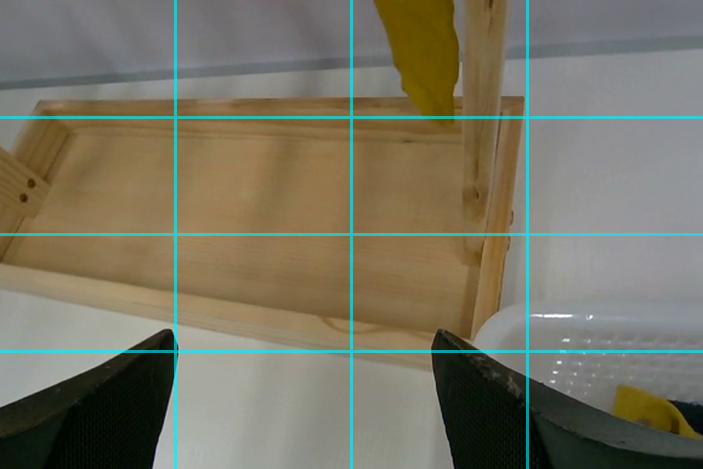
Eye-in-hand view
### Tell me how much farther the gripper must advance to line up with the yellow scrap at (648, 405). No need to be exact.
44 mm

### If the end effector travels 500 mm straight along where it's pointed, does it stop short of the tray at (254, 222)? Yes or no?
No

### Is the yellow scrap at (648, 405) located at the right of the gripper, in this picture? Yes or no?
Yes

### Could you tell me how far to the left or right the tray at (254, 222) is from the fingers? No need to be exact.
Left 56 mm

